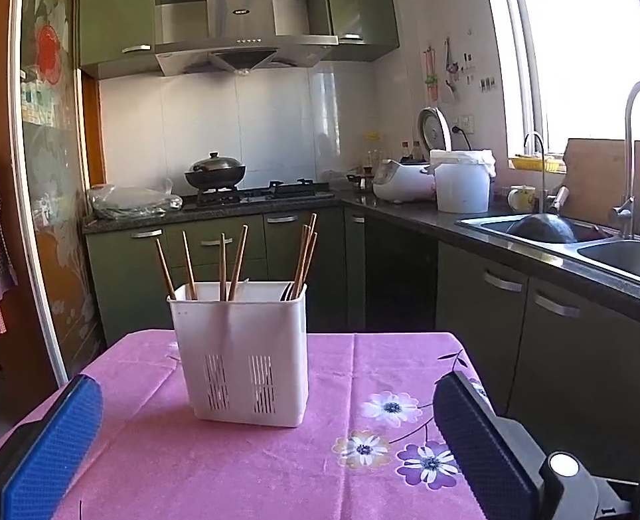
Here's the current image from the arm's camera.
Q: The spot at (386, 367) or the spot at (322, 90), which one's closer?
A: spot at (386, 367)
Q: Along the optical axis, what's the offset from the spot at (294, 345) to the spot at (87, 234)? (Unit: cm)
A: 129.5
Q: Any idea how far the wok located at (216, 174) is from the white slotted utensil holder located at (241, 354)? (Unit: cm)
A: 170.9
